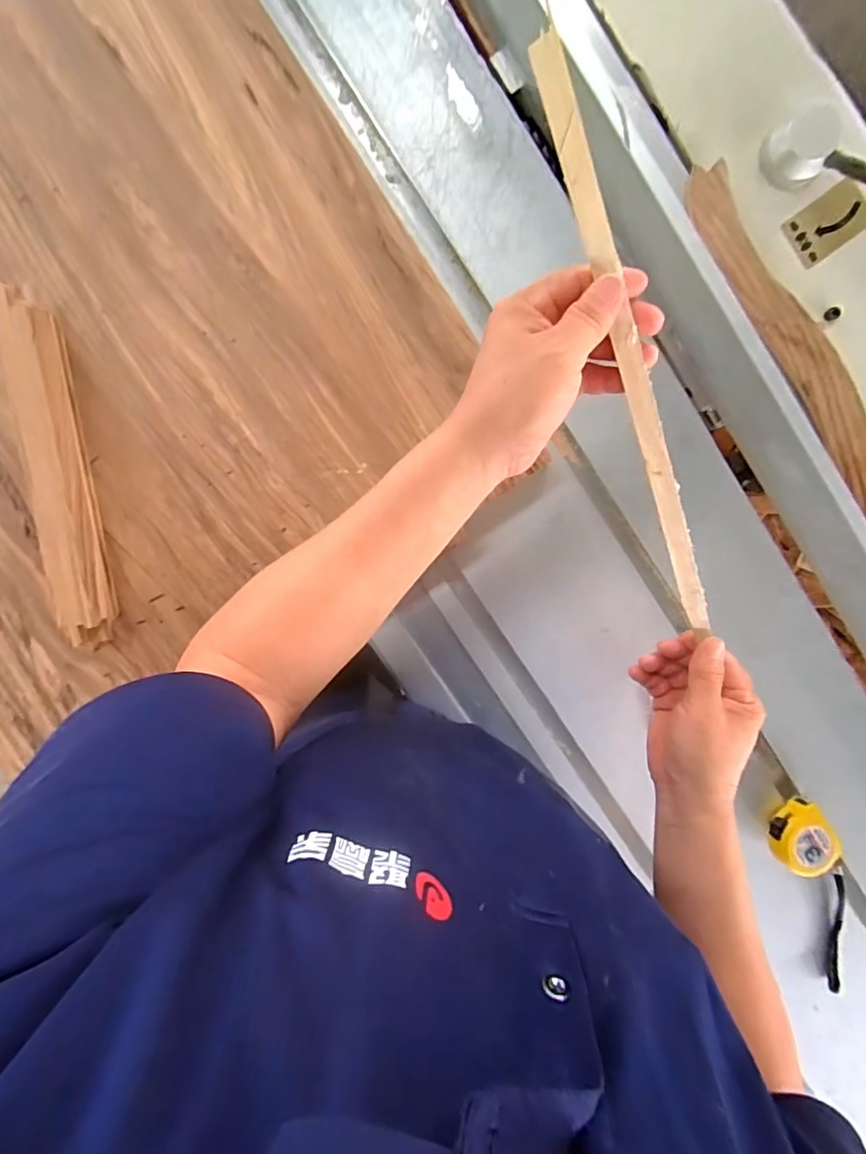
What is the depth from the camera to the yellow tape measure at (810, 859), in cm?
53.0
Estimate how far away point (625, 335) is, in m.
0.331
